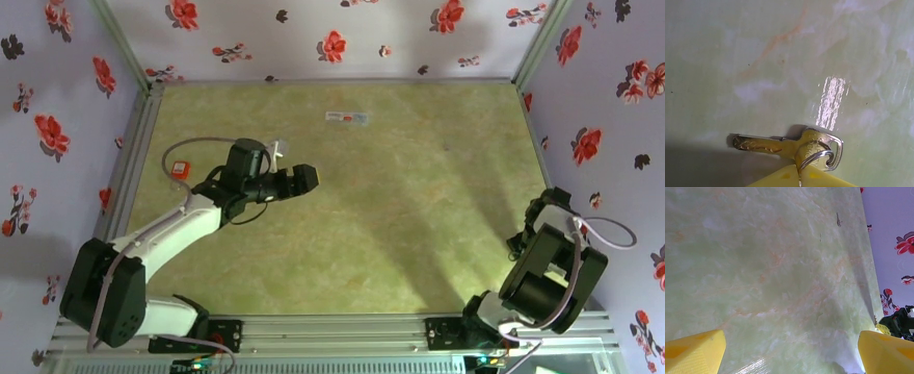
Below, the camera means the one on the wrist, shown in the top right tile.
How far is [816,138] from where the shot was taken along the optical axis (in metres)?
0.092

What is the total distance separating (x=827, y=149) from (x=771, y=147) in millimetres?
27

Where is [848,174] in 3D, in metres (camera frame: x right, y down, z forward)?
(0.033, 0.045, 0.102)

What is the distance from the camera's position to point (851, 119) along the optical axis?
9.6cm

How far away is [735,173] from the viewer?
9.3cm

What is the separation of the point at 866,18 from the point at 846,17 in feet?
0.033

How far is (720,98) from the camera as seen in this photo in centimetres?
8.5

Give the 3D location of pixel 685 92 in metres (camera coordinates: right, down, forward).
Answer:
(-0.045, 0.000, 0.083)

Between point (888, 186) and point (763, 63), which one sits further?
point (888, 186)

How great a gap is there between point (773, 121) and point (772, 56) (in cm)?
3.0

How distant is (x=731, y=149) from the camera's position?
0.090 metres

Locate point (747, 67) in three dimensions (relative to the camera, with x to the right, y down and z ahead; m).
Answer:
(-0.018, -0.011, 0.084)

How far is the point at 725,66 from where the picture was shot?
8.3cm

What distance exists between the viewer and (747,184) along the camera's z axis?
9.5 cm

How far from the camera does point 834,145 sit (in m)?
0.096

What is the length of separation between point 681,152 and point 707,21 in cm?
5.9

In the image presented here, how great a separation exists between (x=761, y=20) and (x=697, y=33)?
0.027 metres

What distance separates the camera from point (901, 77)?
9.5 cm

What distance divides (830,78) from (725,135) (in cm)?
5.6

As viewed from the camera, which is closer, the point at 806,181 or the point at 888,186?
the point at 806,181
